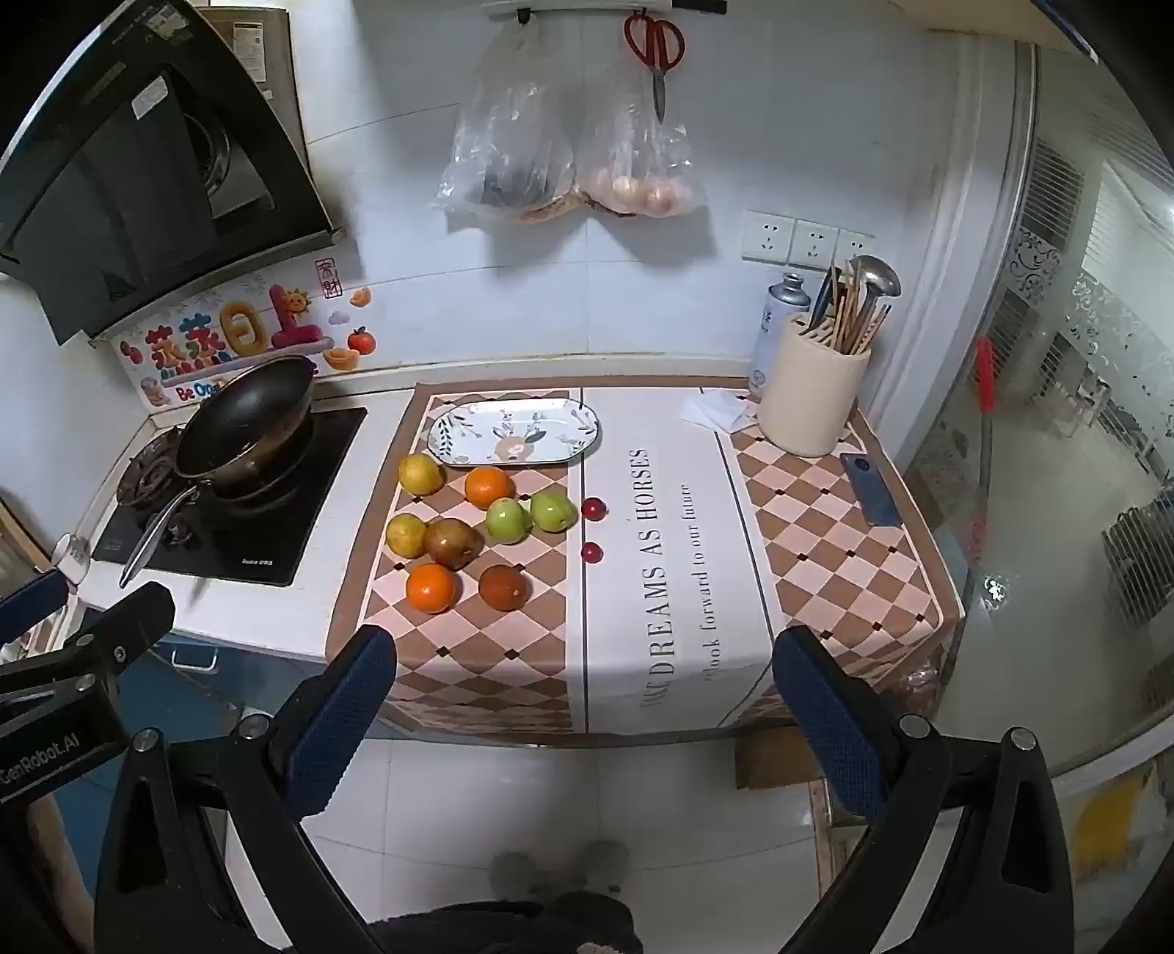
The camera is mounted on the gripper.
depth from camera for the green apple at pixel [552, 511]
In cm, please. 59.5 centimetres.
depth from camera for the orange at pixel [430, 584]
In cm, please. 51.6 centimetres.
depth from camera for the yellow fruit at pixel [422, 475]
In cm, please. 64.4 centimetres.
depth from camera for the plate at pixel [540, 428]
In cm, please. 75.0 centimetres.
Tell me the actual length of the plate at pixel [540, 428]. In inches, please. 11.1 inches.
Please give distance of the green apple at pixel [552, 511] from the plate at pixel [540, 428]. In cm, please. 20.7 centimetres.
